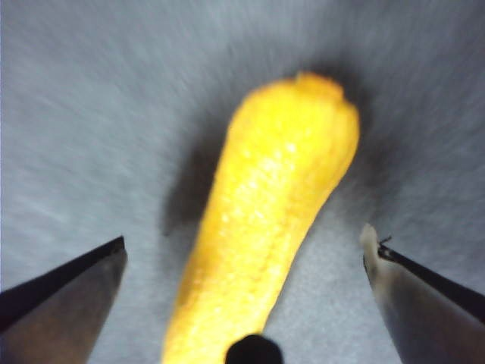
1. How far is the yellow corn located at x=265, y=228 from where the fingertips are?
Roughly 1.8 centimeters
